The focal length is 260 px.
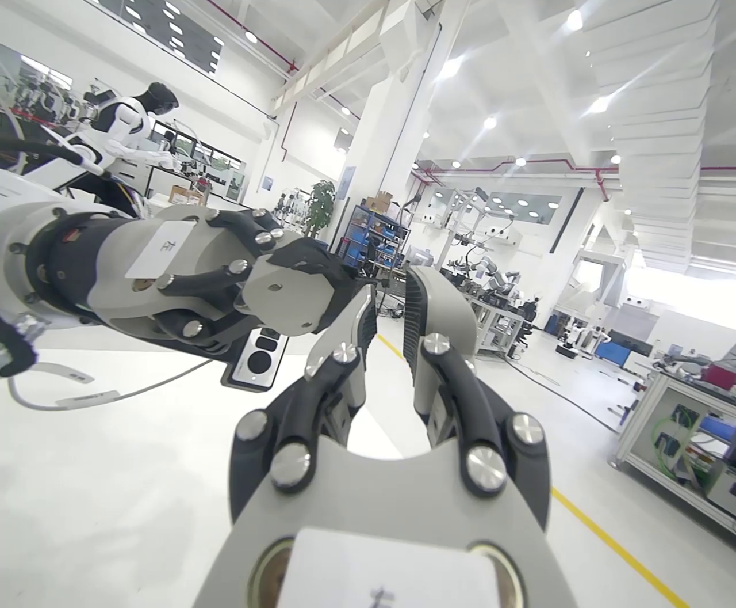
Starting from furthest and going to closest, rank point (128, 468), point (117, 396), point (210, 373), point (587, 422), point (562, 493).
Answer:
point (587, 422), point (562, 493), point (210, 373), point (117, 396), point (128, 468)

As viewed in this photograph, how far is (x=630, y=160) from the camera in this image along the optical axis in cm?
458.4

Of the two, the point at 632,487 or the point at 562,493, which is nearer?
the point at 562,493

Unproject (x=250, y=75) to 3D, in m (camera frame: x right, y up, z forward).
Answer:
(-3.430, 5.151, 6.305)

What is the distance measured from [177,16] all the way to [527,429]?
8601 mm

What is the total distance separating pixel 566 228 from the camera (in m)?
6.490

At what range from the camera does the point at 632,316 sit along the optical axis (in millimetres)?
6032

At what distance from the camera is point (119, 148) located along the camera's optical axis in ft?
6.270

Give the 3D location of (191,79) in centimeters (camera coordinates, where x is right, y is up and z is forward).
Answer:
(-432.7, 447.2, 557.9)

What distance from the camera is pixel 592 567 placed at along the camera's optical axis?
4.204 feet

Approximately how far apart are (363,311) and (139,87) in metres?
8.028

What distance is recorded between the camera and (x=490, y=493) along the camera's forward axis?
0.170 feet

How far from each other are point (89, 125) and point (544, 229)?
792.9 cm

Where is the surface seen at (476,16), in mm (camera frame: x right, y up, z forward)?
(1402, 4319, 4137)

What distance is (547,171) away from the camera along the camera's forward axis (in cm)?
630.6

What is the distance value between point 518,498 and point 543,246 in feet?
25.493

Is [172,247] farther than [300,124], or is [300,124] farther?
[300,124]

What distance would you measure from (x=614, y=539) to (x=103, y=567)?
239.6 cm

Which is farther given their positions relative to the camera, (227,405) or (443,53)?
(443,53)

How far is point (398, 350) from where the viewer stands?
2968mm

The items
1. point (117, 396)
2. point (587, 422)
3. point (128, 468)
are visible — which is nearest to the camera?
point (128, 468)

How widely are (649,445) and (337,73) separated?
742.6cm

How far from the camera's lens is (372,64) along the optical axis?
16.796ft
